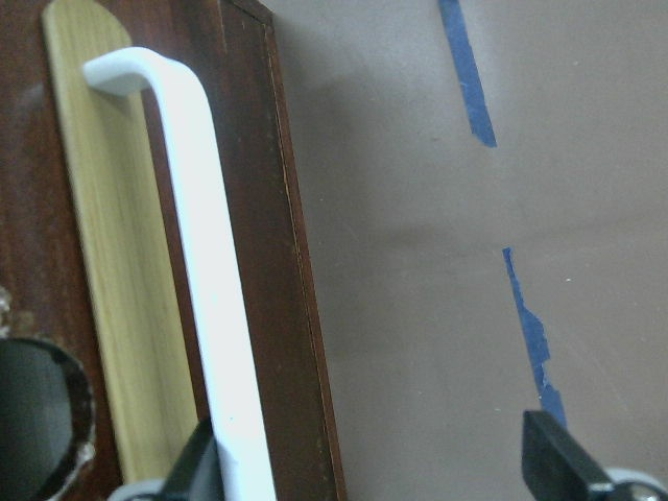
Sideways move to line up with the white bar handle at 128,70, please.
That's 7.2 centimetres left.
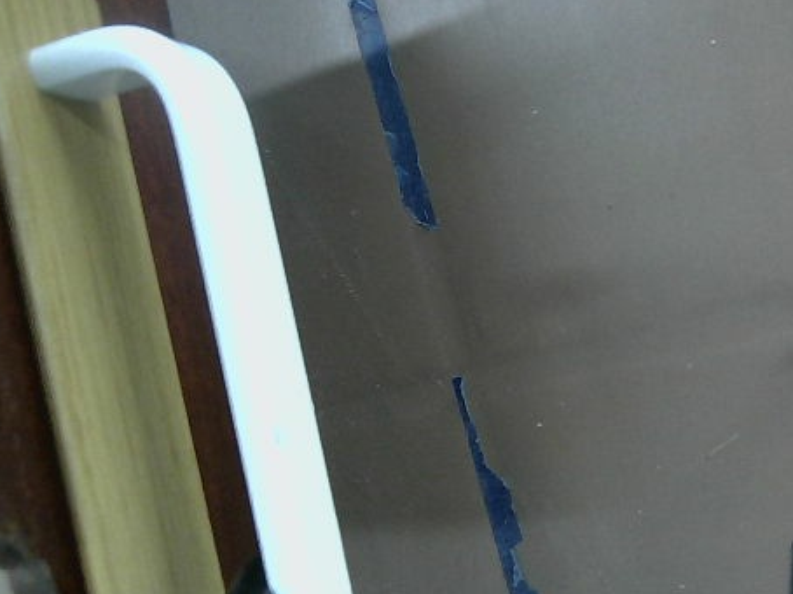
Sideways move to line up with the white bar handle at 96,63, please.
That's 8.2 centimetres left.
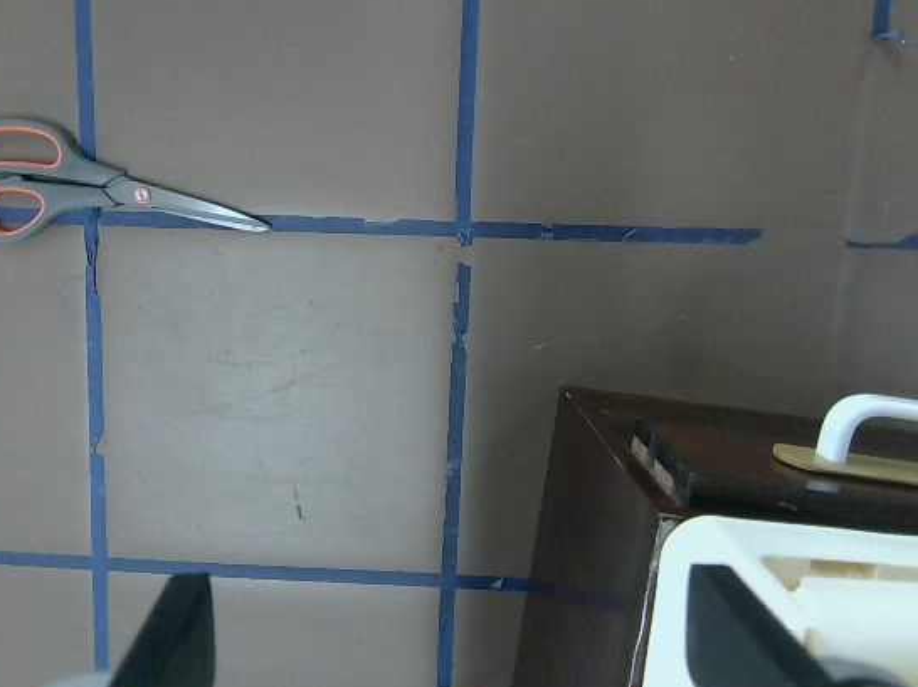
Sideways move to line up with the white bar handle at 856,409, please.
That's 19.2 centimetres right.
